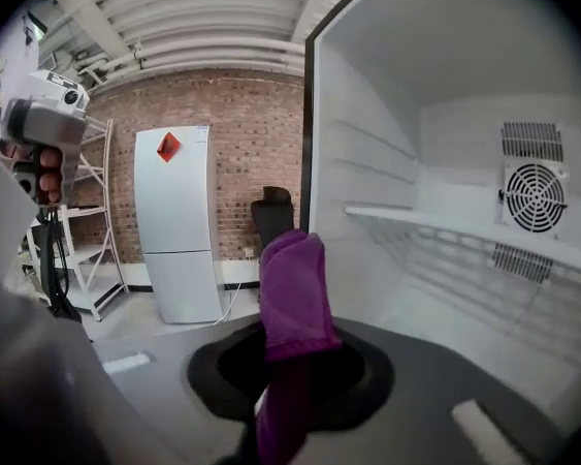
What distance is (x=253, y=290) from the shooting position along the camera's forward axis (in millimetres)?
1555

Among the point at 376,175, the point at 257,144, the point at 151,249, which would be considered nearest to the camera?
the point at 376,175

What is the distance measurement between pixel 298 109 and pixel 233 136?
729 millimetres

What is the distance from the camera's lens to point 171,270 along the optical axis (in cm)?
87.0

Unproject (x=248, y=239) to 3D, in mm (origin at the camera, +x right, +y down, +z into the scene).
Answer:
(-428, 66, 1544)

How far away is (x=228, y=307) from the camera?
126.9cm

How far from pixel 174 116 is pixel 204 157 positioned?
943 mm

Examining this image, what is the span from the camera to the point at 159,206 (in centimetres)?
78.2

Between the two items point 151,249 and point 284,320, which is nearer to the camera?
point 284,320

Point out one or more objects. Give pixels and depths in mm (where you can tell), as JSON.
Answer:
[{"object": "fan", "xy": [535, 196]}, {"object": "cloth", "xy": [294, 297], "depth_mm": 87}]

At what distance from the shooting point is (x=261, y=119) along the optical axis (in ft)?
4.375

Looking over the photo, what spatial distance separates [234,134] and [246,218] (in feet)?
2.685

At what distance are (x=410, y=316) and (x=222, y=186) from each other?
1564 mm

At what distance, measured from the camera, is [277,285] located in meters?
0.092

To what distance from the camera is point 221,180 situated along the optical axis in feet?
4.499

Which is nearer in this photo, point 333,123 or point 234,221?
point 333,123

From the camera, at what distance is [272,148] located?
1.424 m

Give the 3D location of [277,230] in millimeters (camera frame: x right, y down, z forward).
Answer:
(-115, -14, 1337)
